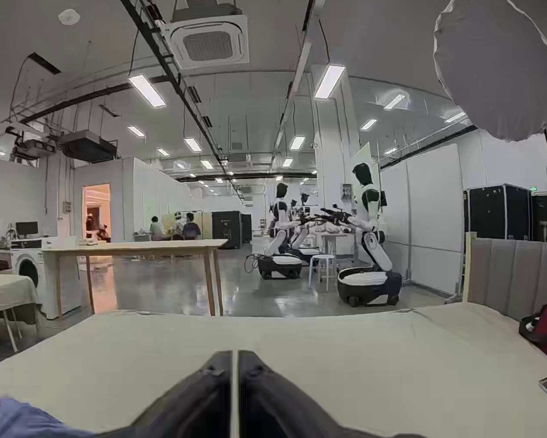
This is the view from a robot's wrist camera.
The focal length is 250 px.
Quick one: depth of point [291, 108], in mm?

Roughly 7017 mm.

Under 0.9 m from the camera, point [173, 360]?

Yes

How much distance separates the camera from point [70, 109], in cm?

It's 532.5 cm away.

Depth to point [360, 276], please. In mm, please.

I'd say 2489 mm.

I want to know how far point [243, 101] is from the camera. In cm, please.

715.9 cm or so.

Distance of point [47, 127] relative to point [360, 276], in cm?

Estimated: 838.5 cm.

